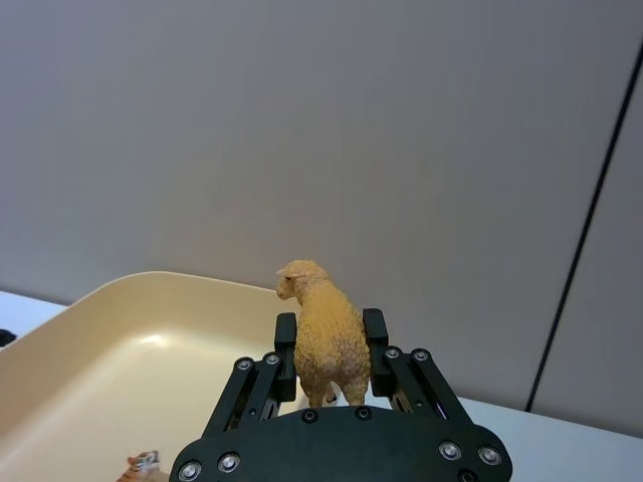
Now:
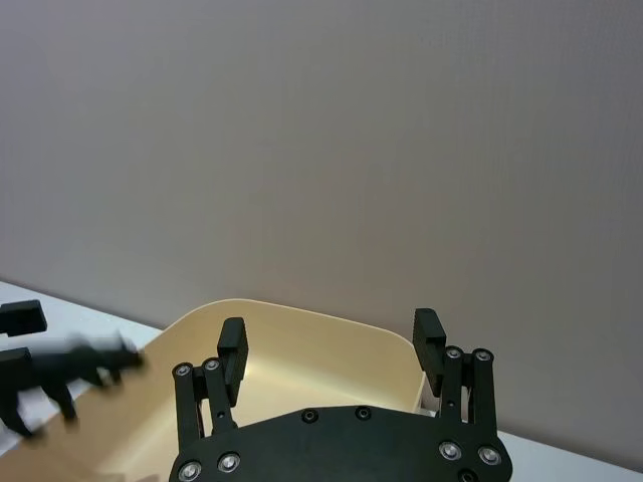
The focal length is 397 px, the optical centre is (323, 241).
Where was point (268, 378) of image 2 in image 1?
[187, 349]
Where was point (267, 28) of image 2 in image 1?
out of view
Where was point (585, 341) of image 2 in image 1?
[465, 298]
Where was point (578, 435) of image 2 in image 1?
[461, 380]
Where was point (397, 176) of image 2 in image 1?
[306, 150]
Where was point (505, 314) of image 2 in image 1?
[401, 277]
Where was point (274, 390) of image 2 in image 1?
[192, 359]
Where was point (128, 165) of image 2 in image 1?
[33, 133]
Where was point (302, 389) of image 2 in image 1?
[220, 357]
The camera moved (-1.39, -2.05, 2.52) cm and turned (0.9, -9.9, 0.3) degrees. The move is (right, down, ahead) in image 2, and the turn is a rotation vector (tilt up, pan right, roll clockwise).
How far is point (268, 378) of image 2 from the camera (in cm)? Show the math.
Match in image 1: (187, 349)
Lens distortion: small
Without the rotation = (187, 349) rotated by (-0.9, 9.9, -0.3) degrees = (260, 352)
Shift in y = 352 − 378 = -26 px
Pixels from centre = 352 − 241 = 111 px
Depth = (focal length × move down − pixels from centre × move ahead) ÷ shift = (397 × (-2.05) − 111 × 2.52) ÷ (-26) = (-813.85 − 279.72) ÷ (-26) = -1093.57 ÷ (-26) = 42.1 cm
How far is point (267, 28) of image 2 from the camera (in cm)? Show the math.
Match in image 1: out of view, so can't triangulate
Estimated depth ≈ 29.8 cm
